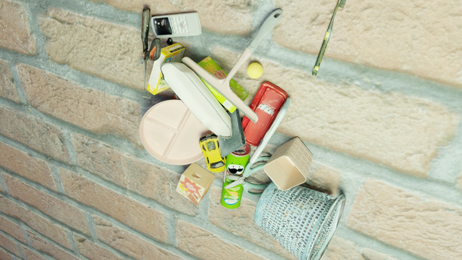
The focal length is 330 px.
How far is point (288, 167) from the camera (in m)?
0.848
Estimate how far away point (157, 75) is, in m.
0.919
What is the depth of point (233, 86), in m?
0.871
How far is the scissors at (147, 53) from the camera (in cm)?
91.2
